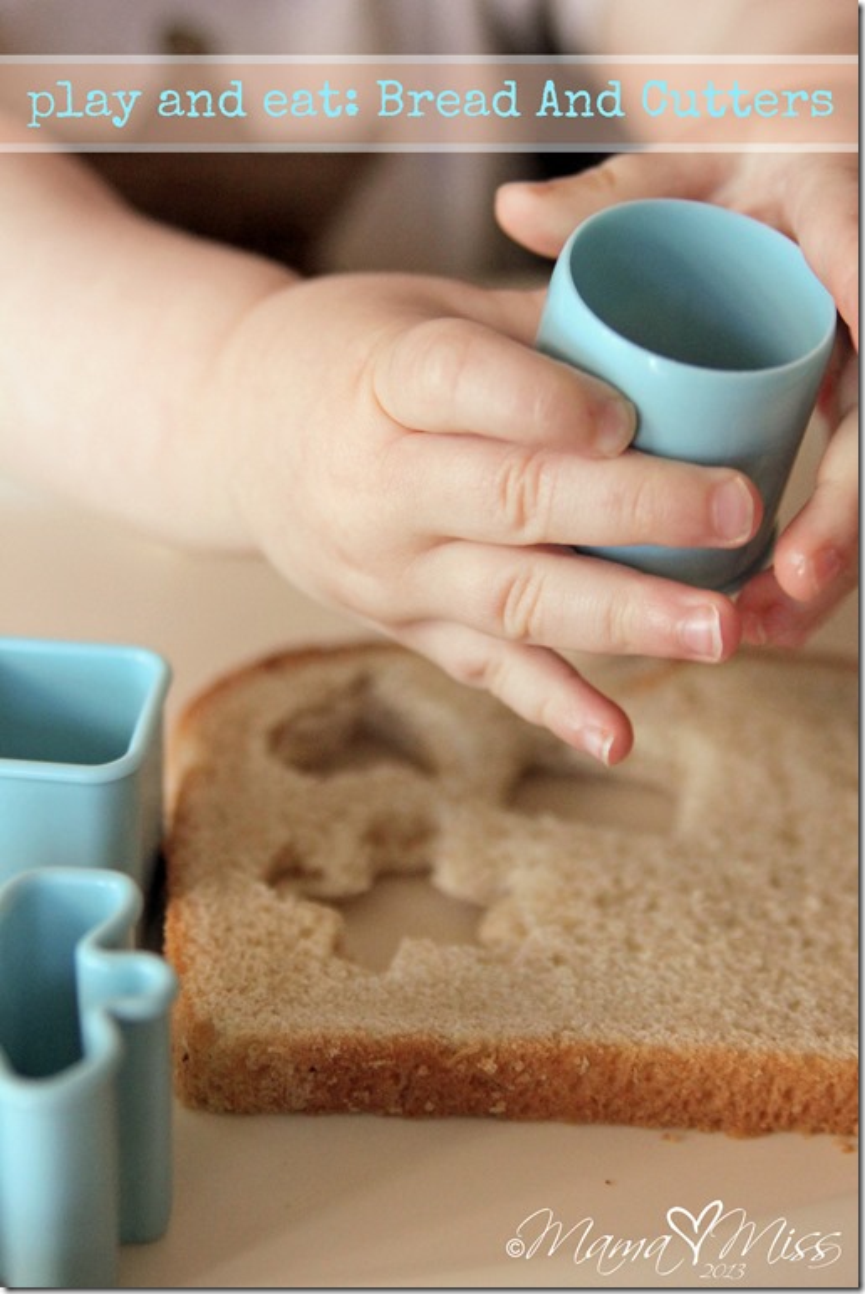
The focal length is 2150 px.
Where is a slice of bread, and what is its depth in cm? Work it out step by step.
Location: (559, 880)
Edge pixels: (171, 885), (855, 910)
Size in the image = √((855 - 171)² + (910 - 885)²) = 684 px
Actual size ≈ 10.0 cm
Depth = focal length · actual size / size in the image = 2150 · 10.0 / 684 = 31.4 cm
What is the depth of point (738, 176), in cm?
32.0
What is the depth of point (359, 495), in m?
0.296
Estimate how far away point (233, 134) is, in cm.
33.3
